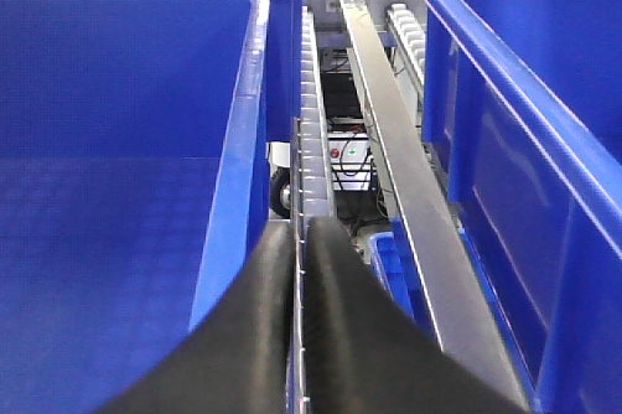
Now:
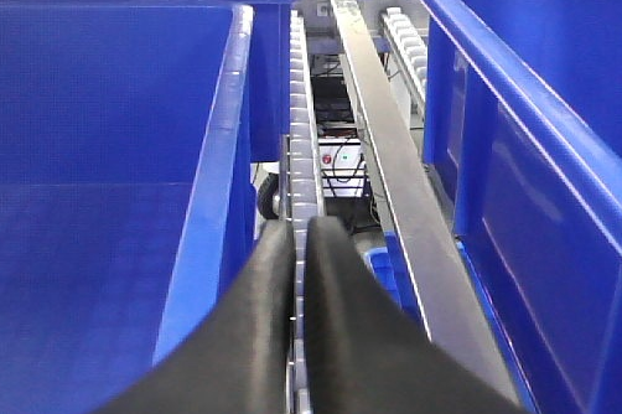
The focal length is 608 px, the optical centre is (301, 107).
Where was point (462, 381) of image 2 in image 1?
on the gripper
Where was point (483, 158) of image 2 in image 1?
[473, 131]
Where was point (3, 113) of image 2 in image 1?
[45, 93]
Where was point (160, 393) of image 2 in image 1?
on the gripper
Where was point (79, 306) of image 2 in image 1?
[117, 258]
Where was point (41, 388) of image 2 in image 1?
[88, 321]
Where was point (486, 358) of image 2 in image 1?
[471, 299]
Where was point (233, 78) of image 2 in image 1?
[254, 57]
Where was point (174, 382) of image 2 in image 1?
on the gripper
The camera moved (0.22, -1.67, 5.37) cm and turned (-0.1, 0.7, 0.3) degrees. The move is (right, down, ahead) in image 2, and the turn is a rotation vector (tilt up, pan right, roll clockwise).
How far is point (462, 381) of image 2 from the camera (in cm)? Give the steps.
Same point in image 1: it moves with the camera, so can't triangulate
Estimated depth ~ 6.7 cm
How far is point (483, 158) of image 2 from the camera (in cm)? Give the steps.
Same point in image 1: (473, 131)
Lens distortion: small
Corrected for the turn = (473, 131) rotated by (0.1, -0.7, -0.3) degrees = (465, 129)
Shift in y = 129 - 158 = -29 px
Pixels from centre = 129 - 107 = 22 px
Depth = (focal length * move down - pixels from centre * move ahead) / shift = (608 * (-1.67) - 22 * 5.37) / (-29) = (-1015.36 - 118.14) / (-29) = -1133.5 / (-29) = 39.1 cm
